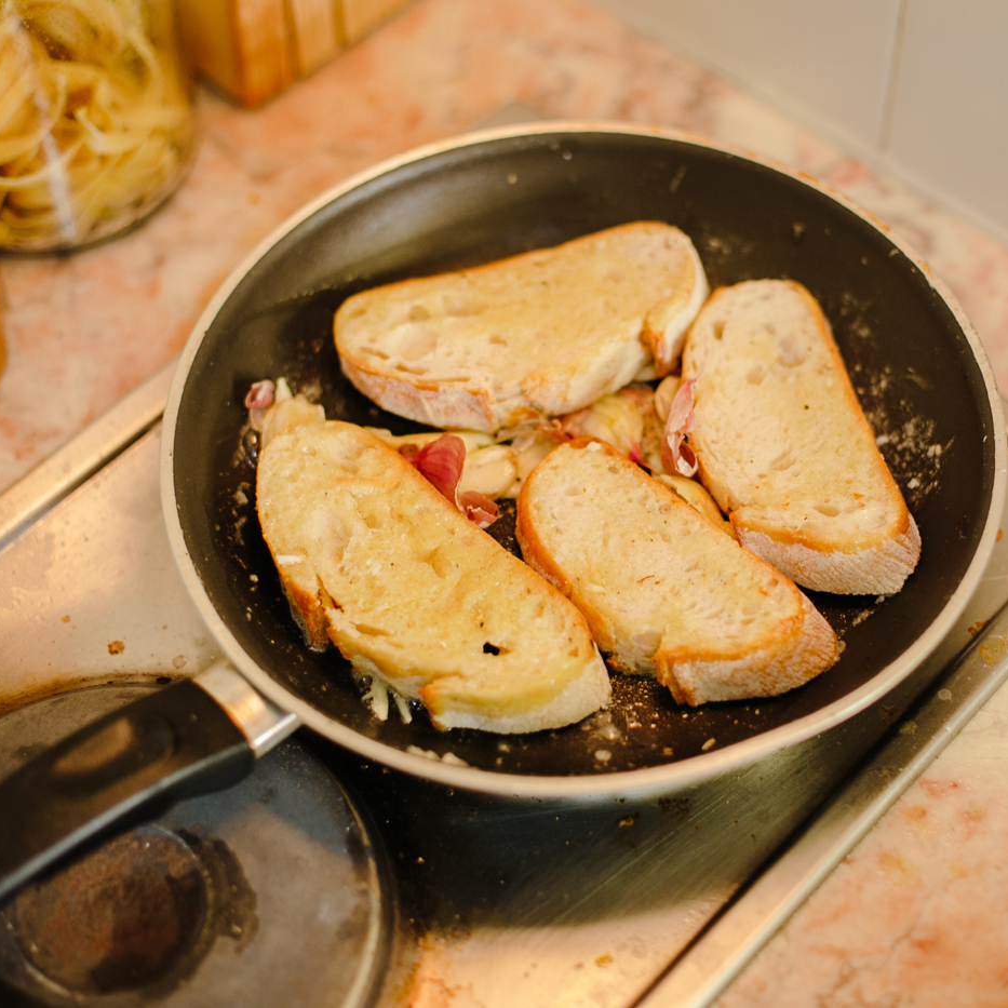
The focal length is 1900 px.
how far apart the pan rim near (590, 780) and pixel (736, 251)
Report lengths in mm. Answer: Straight line: 247 mm.
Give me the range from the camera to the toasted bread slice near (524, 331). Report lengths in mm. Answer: Depth: 680 mm.
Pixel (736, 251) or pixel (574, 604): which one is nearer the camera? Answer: Pixel (574, 604), it seems.
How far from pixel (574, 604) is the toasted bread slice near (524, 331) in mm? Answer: About 117 mm, straight-line.
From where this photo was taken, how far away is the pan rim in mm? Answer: It's roughly 557 mm from the lens.
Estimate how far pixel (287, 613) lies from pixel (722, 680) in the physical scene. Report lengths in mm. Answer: They're about 146 mm apart.
